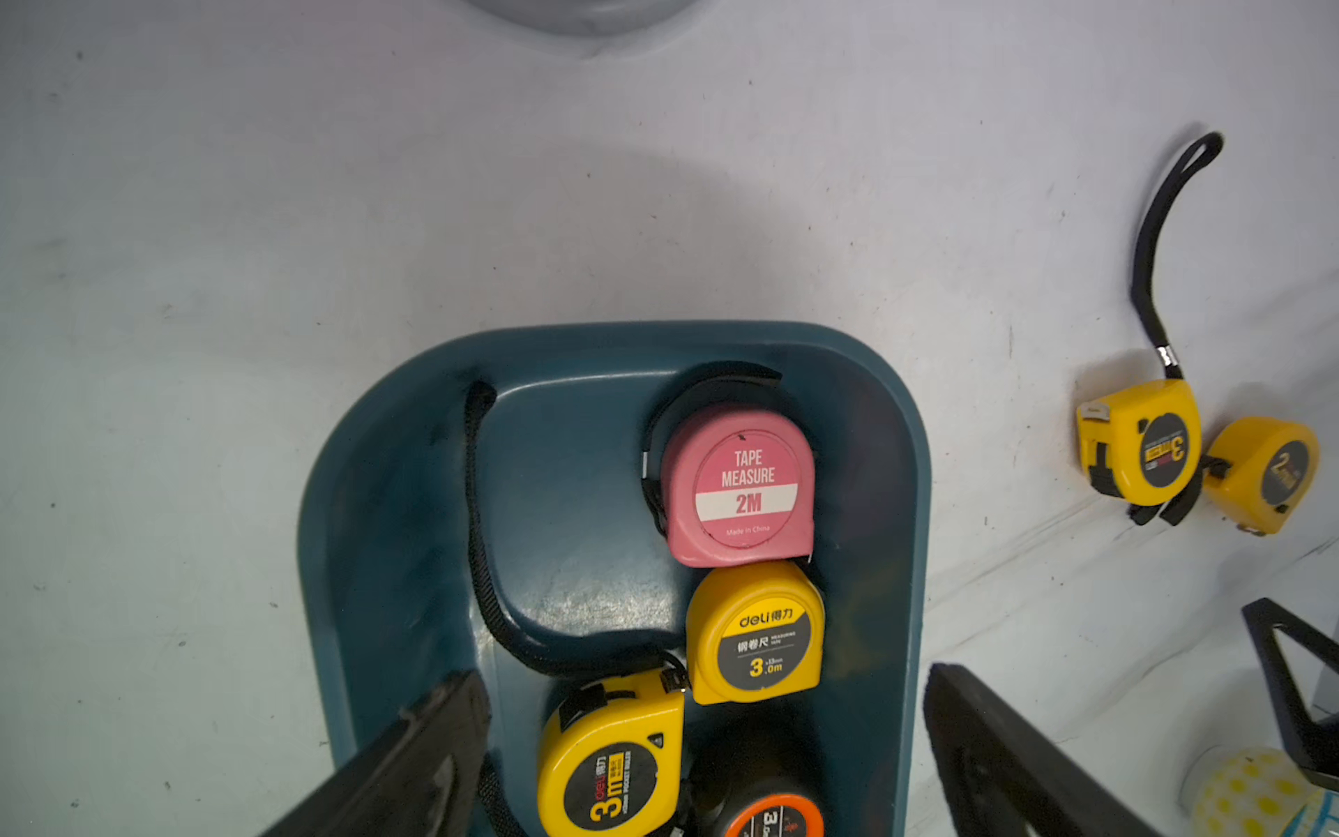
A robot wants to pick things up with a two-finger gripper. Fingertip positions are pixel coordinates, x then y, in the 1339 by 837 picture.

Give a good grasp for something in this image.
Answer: [[1104, 517], [1130, 356]]

